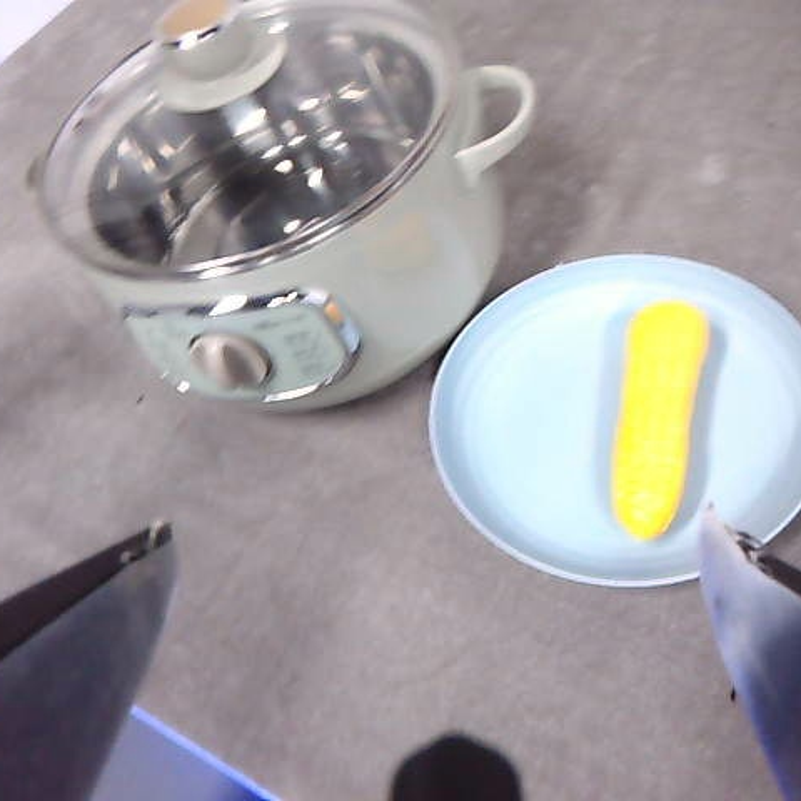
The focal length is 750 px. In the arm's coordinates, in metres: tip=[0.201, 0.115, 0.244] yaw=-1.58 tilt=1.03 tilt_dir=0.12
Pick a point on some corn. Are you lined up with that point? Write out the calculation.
Corn: at (659, 419)
Where the gripper would land if lowered vertically: (547, 792)
Offset right in the image ~ 0.070 m
Offset up in the image ~ 0.153 m
Image right, in the arm's axes = (cos(yaw), sin(yaw)) = (cos(-1.58), sin(-1.58)) = (-0.009, -1.000)
Image up, in the arm's axes = (-sin(yaw), cos(yaw)) = (1.000, -0.009)
Move = offset right * image right + offset up * image up = 0.070 * (-0.009, -1.000) + 0.153 * (1.000, -0.009) = (0.152, -0.071) m
New position = tip + move = (0.201, 0.115) + (0.152, -0.071) = (0.353, 0.044) m
Distance to move = sqrt(0.152**2 + (-0.071)**2) = 0.168 m
Lined up (within 0.02 m)? 0.168 >= 0.02, so no
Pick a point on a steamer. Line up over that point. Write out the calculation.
Steamer: at (399, 251)
Where the gripper would land if lowered vertically: (547, 792)
Offset right in the image ~ -0.048 m
Offset up in the image ~ 0.224 m
Image right, in the arm's axes = (cos(yaw), sin(yaw)) = (cos(-1.58), sin(-1.58)) = (-0.009, -1.000)
Image up, in the arm's axes = (-sin(yaw), cos(yaw)) = (1.000, -0.009)
Move = offset right * image right + offset up * image up = -0.048 * (-0.009, -1.000) + 0.224 * (1.000, -0.009) = (0.224, 0.046) m
New position = tip + move = (0.201, 0.115) + (0.224, 0.046) = (0.425, 0.161) m
Distance to move = sqrt(0.224**2 + 0.046**2) = 0.229 m
Lined up to begin with (within 0.02 m)? 0.229 >= 0.02, so no
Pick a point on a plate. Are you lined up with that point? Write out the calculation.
Plate: at (531, 419)
Where the gripper would land if lowered vertically: (547, 792)
Offset right in the image ~ 0.006 m (measured in the arm's xy plane; from this camera angle, the point appears left of the landing spot)
Offset up in the image ~ 0.182 m
Image right, in the arm's axes = (cos(yaw), sin(yaw)) = (cos(-1.58), sin(-1.58)) = (-0.009, -1.000)
Image up, in the arm's axes = (-sin(yaw), cos(yaw)) = (1.000, -0.009)
Move = offset right * image right + offset up * image up = 0.006 * (-0.009, -1.000) + 0.182 * (1.000, -0.009) = (0.182, -0.008) m
New position = tip + move = (0.201, 0.115) + (0.182, -0.008) = (0.383, 0.107) m
Distance to move = sqrt(0.182**2 + (-0.008)**2) = 0.182 m
Lined up (within 0.02 m)? 0.182 >= 0.02, so no
